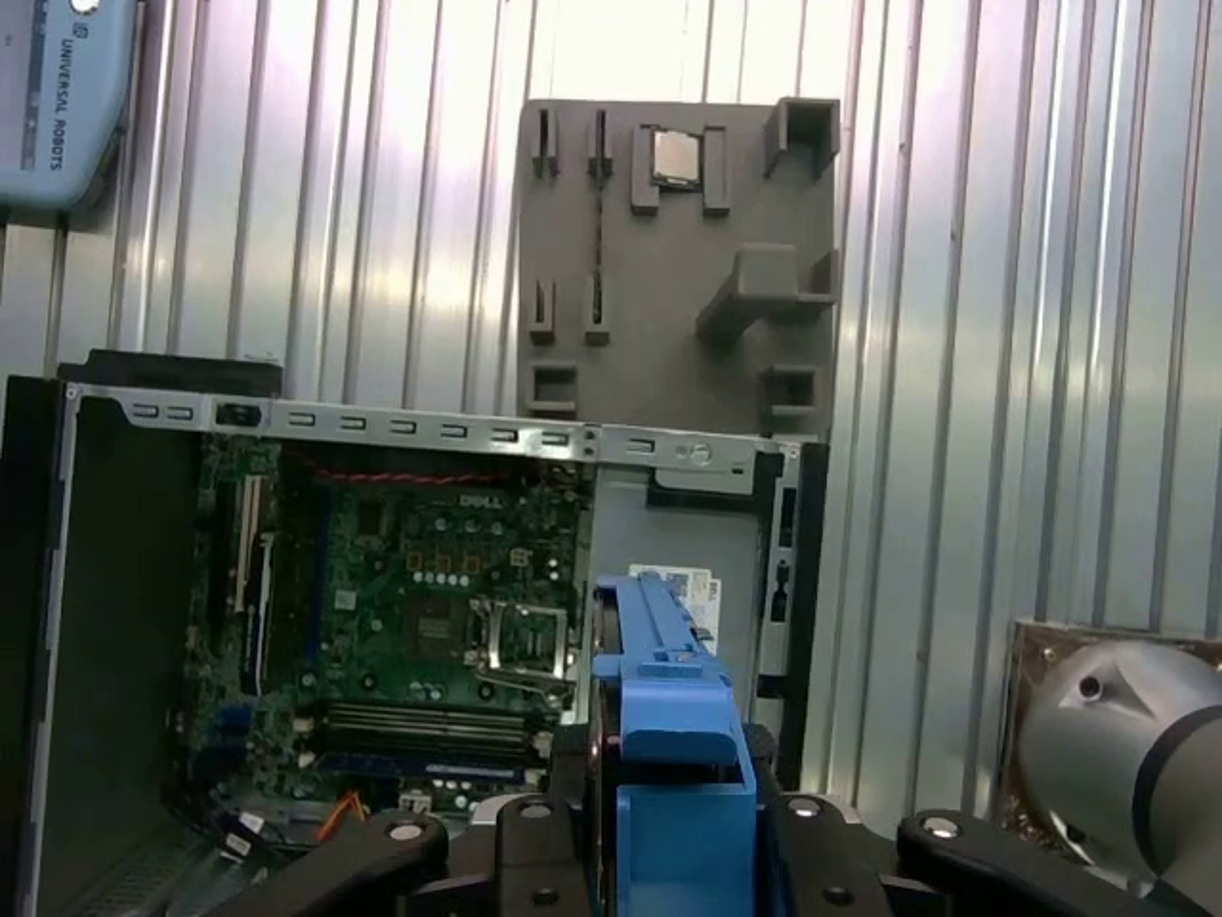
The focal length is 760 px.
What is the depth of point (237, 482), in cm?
48.5
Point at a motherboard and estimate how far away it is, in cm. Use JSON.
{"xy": [384, 631], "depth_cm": 48.7}
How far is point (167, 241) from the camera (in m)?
0.502
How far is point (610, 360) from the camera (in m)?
0.498
